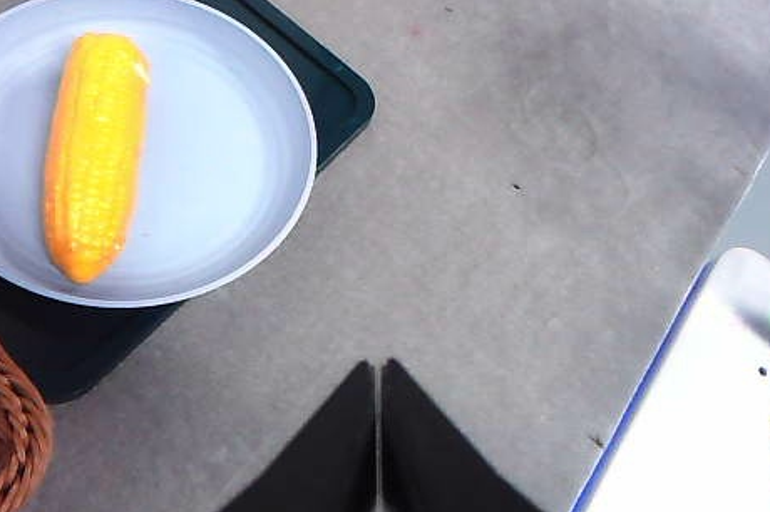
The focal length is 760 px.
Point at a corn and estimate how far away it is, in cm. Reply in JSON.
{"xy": [101, 114], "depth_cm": 39.3}
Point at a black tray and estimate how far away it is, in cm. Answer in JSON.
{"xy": [67, 347], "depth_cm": 37.6}
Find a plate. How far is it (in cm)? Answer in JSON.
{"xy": [230, 148], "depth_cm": 45.2}
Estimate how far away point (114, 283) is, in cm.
39.2
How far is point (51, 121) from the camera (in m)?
0.428
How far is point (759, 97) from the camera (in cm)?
61.1
